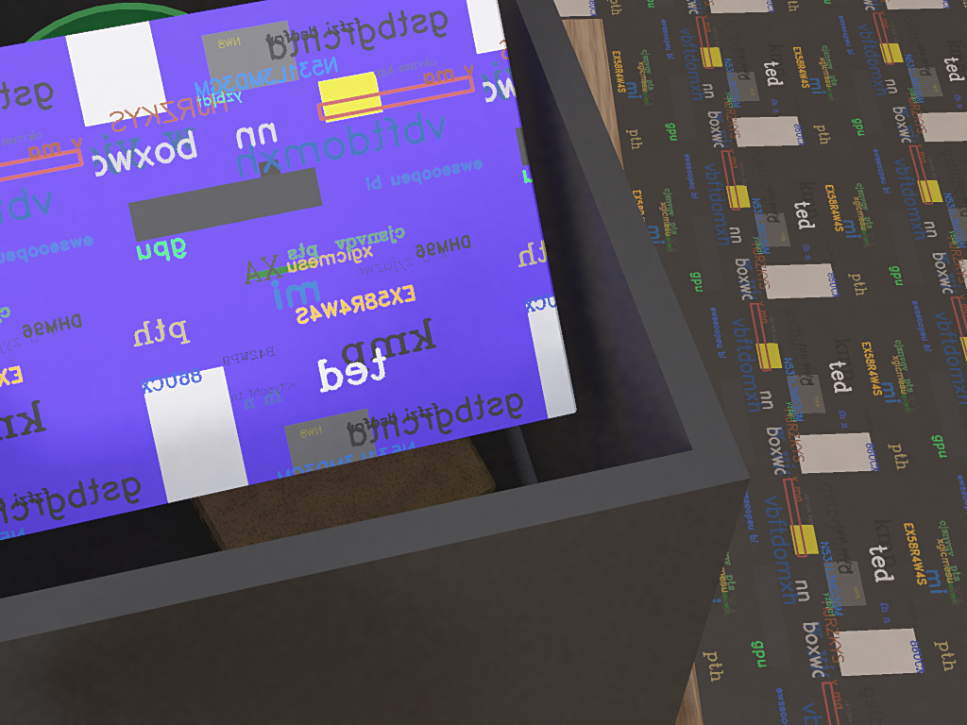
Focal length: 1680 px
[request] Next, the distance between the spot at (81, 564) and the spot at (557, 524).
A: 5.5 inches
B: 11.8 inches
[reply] B: 11.8 inches
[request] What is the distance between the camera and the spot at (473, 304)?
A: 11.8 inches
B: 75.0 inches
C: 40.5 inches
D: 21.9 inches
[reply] D: 21.9 inches
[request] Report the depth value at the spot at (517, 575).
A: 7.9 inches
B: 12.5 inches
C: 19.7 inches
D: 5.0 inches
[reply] C: 19.7 inches
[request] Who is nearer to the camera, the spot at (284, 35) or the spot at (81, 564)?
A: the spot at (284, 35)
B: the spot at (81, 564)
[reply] A: the spot at (284, 35)
